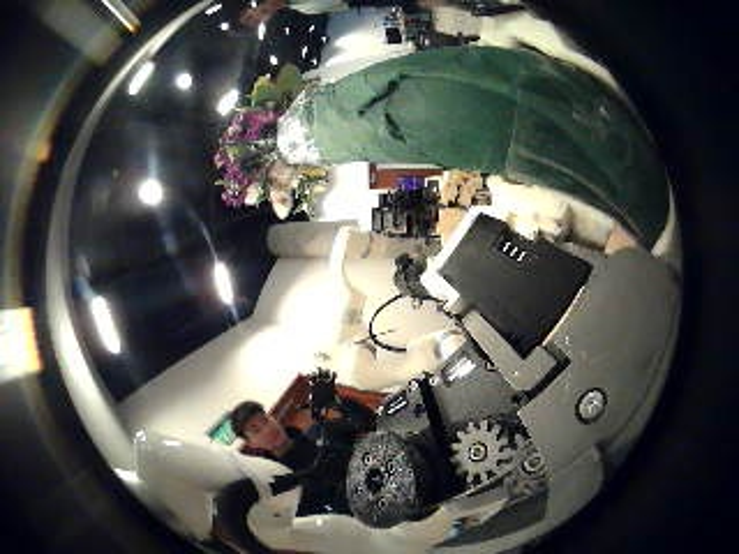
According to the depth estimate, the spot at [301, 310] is 293cm from the camera.
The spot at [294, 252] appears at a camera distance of 359cm.
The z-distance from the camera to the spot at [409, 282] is 34cm.
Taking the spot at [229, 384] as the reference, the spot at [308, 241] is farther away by 179cm.
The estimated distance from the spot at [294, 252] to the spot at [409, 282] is 363cm.
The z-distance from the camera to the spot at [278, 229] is 340cm.
